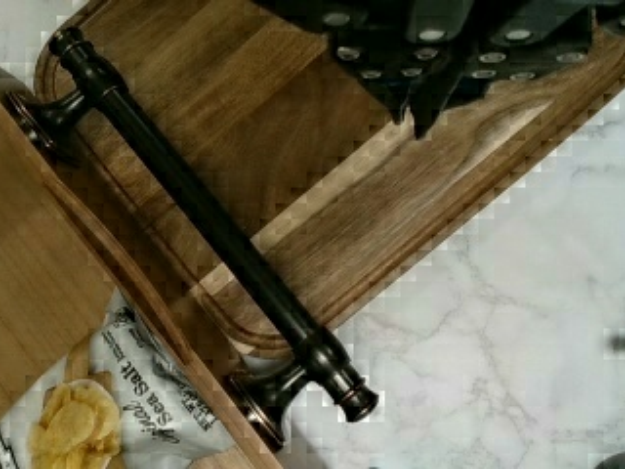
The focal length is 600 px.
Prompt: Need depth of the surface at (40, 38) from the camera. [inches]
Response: 18.6 inches

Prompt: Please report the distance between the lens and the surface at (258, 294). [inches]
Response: 14.5 inches

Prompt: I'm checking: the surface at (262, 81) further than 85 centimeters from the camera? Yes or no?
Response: No

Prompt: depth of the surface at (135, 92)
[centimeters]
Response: 45.9 centimeters

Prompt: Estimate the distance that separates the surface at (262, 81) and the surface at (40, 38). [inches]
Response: 7.3 inches

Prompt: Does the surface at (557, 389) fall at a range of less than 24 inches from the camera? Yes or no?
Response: Yes

